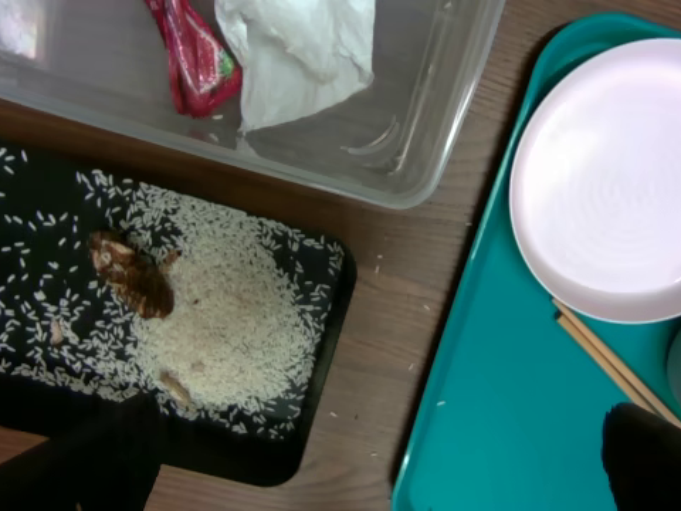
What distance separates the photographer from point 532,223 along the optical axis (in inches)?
12.23

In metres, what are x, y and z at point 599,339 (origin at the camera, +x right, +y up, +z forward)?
(0.194, -0.064, 0.327)

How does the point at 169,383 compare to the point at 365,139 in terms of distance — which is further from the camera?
the point at 169,383

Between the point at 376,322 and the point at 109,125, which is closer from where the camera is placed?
the point at 109,125

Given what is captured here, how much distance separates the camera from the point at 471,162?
311mm

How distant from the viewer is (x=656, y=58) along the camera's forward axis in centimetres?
28.0

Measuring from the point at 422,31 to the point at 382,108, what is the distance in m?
0.054

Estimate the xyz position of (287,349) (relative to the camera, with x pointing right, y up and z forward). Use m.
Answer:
(-0.038, -0.069, 0.344)

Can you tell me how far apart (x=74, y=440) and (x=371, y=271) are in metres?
0.265

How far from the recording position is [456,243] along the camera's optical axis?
0.323 m

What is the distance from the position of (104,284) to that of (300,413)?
0.170 m

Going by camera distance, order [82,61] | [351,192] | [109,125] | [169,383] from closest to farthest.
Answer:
1. [351,192]
2. [109,125]
3. [82,61]
4. [169,383]

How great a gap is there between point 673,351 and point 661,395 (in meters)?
0.039

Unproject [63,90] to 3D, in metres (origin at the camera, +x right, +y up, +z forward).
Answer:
(-0.179, 0.107, 0.316)

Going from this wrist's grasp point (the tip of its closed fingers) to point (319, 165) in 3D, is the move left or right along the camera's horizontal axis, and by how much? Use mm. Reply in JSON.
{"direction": "left", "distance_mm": 22}

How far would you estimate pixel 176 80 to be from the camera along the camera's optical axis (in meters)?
0.282

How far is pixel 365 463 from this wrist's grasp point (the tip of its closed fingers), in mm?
301

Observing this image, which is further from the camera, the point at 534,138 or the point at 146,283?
the point at 146,283

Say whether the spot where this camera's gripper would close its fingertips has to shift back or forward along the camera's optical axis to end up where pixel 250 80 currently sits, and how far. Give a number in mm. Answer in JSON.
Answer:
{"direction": "forward", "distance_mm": 185}

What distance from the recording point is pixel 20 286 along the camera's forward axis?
348mm

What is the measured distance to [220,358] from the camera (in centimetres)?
34.8

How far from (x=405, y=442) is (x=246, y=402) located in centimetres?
12.7

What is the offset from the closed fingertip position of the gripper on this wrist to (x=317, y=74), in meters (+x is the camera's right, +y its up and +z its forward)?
(-0.022, 0.142, 0.183)

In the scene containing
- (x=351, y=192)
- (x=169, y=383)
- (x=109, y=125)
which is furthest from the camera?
(x=169, y=383)

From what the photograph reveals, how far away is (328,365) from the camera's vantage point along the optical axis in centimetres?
34.2

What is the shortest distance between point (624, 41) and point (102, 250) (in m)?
0.374

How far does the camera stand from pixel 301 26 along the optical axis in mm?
265
